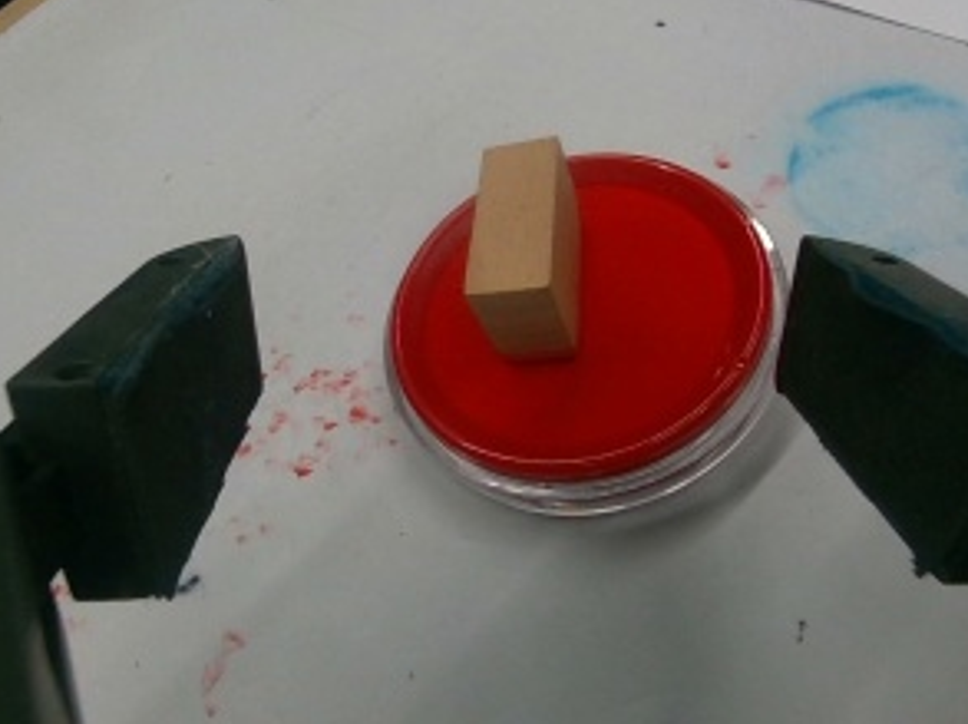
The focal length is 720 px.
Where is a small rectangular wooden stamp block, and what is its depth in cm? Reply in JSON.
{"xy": [526, 246], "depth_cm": 12.1}
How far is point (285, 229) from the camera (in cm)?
20.4
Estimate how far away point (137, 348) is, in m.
0.07
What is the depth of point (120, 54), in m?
0.30
